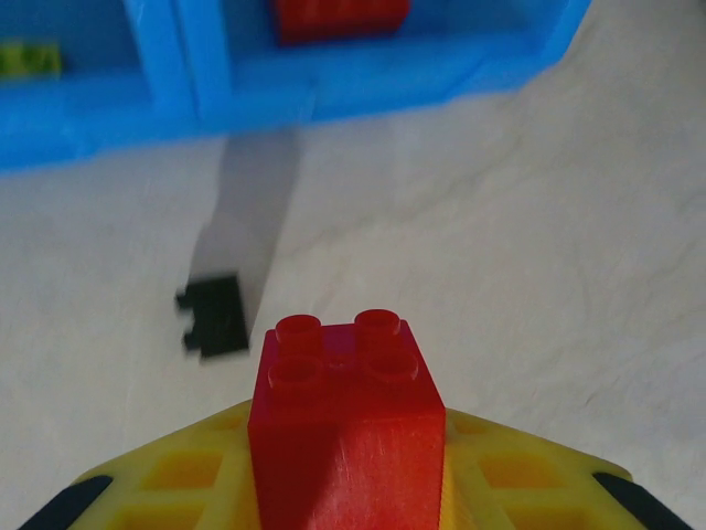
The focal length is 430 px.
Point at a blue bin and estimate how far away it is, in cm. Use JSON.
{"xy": [121, 93], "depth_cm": 13.7}
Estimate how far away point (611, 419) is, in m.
0.24
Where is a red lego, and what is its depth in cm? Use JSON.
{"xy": [346, 425], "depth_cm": 6.8}
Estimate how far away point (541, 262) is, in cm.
23.9
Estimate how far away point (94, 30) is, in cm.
18.6
